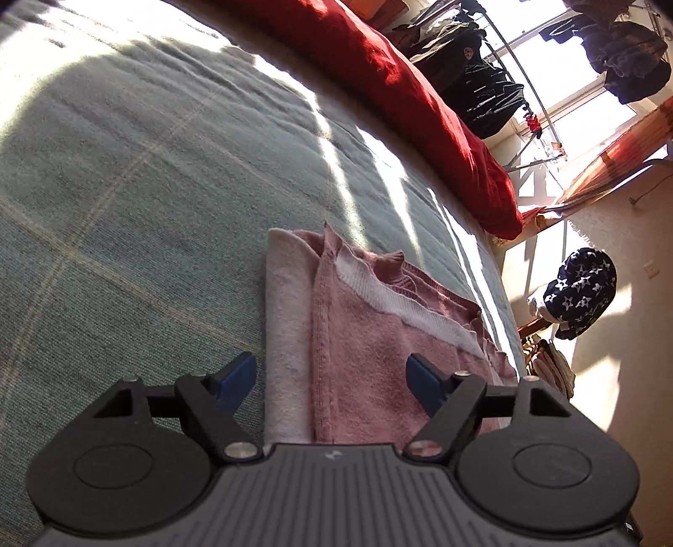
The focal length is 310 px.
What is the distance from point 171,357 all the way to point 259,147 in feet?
0.684

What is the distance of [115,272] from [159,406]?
0.081 m

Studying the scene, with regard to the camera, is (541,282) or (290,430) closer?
(290,430)

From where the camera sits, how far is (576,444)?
0.050 m

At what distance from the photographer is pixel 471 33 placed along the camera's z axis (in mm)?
1010

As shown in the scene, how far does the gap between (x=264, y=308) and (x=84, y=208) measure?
12.5cm

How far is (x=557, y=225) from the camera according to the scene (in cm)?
163.4

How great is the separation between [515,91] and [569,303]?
4.071 feet

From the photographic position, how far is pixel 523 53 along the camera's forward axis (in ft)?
5.173

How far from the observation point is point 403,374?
0.226m

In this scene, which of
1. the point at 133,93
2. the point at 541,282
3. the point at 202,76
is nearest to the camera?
the point at 133,93

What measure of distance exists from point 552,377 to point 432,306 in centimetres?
105.6

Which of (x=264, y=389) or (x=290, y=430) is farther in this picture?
(x=264, y=389)

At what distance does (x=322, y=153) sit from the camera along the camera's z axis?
1.144ft

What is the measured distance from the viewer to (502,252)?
6.317ft

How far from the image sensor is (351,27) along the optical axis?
1.529 feet

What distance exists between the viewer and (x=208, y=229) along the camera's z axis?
0.186 metres

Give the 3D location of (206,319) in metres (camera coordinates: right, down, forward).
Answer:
(-0.069, 0.019, 0.158)

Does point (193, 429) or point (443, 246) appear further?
point (443, 246)

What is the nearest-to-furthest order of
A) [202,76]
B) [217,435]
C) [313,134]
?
[217,435]
[202,76]
[313,134]

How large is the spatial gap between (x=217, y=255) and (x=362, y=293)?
0.380ft

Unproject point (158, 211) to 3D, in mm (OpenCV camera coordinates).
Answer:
(-104, -43, 161)

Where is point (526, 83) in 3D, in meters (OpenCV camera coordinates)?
(1.424, -1.477, 1.624)
